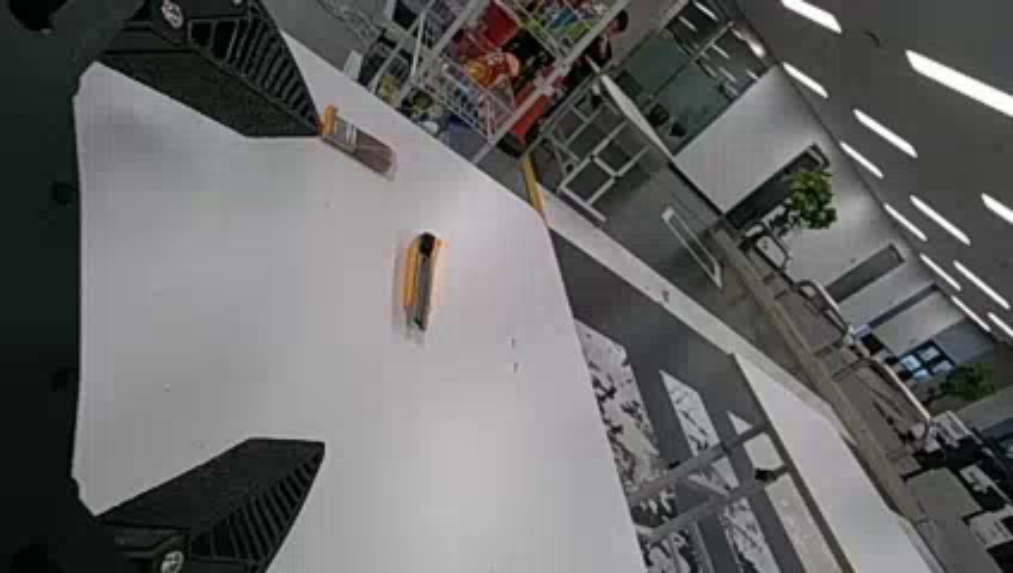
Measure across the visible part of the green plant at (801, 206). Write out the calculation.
Real size ~ 76.2 cm
Edge pixels: (796, 172), (805, 228)
Apparent size = sqrt((805 - 796)**2 + (228 - 172)**2) = 57 px
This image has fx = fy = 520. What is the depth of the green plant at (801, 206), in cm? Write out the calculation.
Depth = focal length * real size / apparent size = 520 * 76.2 / 57 = 695.2 cm
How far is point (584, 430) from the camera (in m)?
0.585
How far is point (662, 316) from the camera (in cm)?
360.3
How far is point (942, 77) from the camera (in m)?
4.186
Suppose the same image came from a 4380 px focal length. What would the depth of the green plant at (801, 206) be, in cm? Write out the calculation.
Depth = focal length * real size / apparent size = 4380 * 76.2 / 57 = 5855.4 cm
